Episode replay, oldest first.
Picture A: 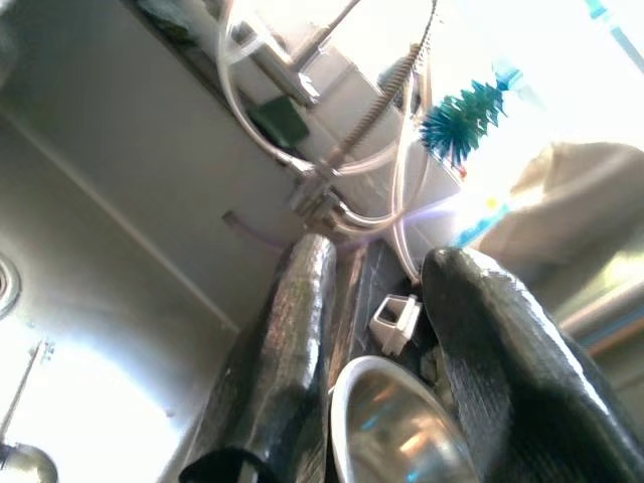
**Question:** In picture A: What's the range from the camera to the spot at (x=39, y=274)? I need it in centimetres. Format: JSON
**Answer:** {"estimate_cm": 40}

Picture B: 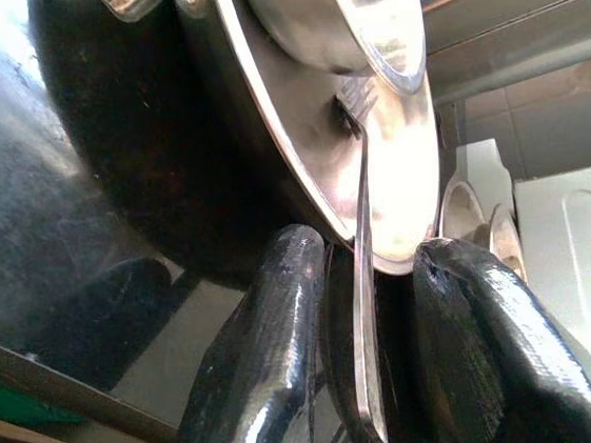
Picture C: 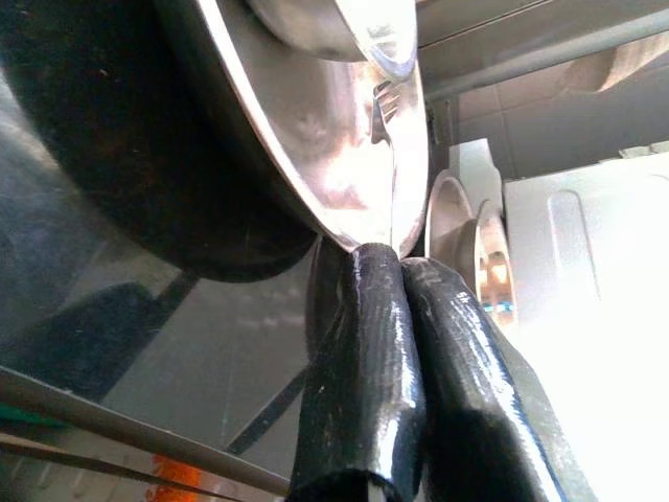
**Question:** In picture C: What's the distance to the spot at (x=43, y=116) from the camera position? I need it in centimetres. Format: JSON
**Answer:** {"estimate_cm": 9}

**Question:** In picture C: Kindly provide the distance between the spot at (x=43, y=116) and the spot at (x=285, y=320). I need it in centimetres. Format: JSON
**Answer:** {"estimate_cm": 10}

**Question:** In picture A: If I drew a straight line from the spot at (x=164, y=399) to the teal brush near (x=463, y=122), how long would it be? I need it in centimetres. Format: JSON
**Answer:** {"estimate_cm": 39}

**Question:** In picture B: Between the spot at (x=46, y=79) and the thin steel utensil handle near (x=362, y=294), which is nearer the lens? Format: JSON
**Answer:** {"estimate": "spot at (x=46, y=79)"}

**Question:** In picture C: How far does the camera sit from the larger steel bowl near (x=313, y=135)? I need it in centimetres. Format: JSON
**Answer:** {"estimate_cm": 19}

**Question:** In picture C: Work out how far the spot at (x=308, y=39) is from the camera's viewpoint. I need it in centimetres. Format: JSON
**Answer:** {"estimate_cm": 14}

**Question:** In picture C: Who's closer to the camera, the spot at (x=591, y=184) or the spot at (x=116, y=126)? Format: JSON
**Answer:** {"estimate": "spot at (x=116, y=126)"}

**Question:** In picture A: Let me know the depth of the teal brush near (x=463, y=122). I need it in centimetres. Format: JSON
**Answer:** {"estimate_cm": 34}

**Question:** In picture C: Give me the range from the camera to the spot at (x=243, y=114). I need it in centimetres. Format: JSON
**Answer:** {"estimate_cm": 10}

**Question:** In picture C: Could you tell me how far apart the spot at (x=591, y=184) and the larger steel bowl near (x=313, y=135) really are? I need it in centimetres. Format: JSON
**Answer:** {"estimate_cm": 42}

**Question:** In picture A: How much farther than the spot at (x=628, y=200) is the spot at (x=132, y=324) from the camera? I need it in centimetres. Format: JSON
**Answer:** {"estimate_cm": 10}

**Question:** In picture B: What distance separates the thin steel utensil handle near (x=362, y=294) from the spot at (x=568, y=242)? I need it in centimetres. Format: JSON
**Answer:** {"estimate_cm": 41}

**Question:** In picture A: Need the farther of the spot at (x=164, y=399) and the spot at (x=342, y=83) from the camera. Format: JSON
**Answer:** {"estimate": "spot at (x=342, y=83)"}

